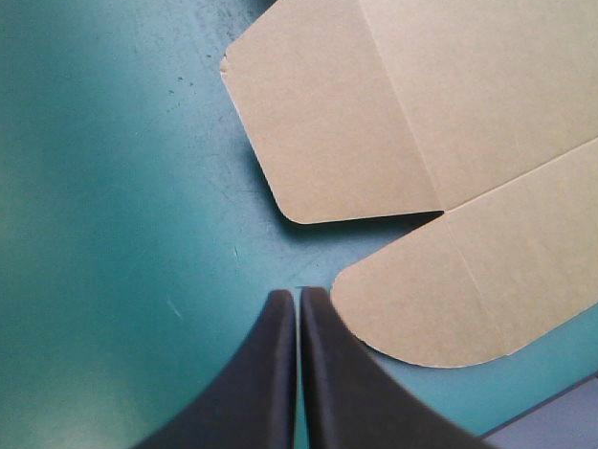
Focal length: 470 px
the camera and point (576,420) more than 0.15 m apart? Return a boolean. true
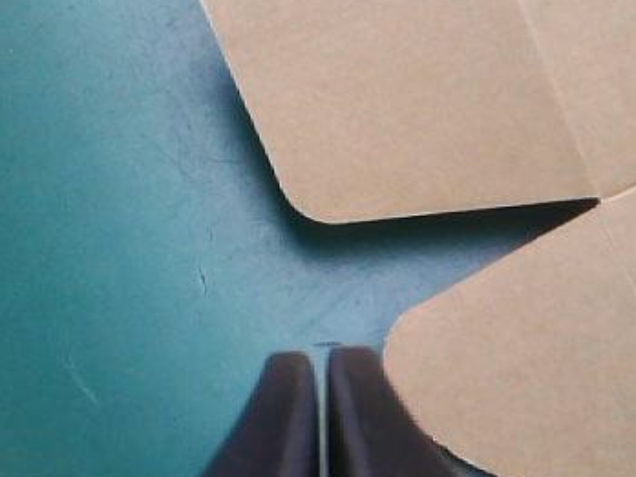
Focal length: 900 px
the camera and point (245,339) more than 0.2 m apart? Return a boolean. true
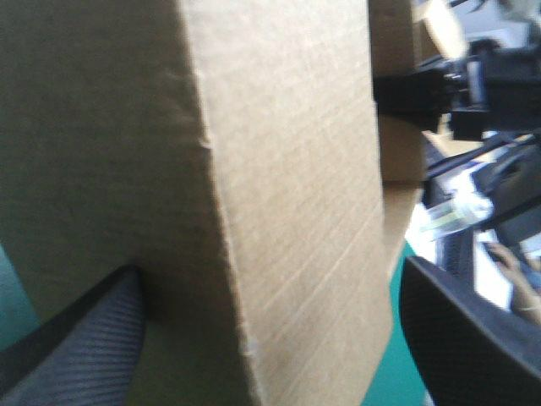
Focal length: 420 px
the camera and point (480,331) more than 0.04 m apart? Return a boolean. true
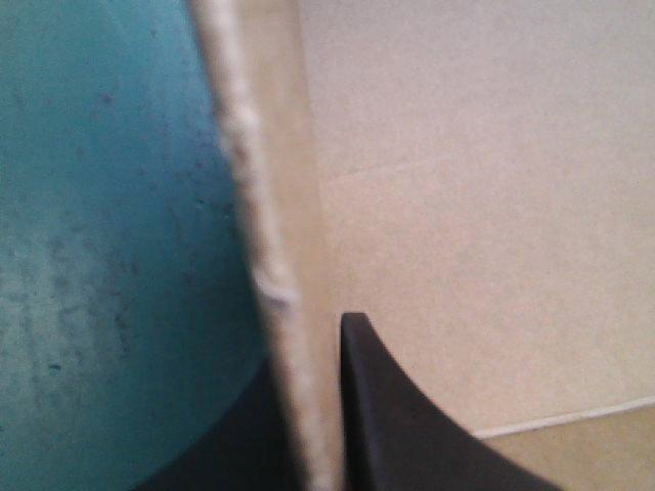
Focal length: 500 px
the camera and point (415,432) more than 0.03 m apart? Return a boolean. true
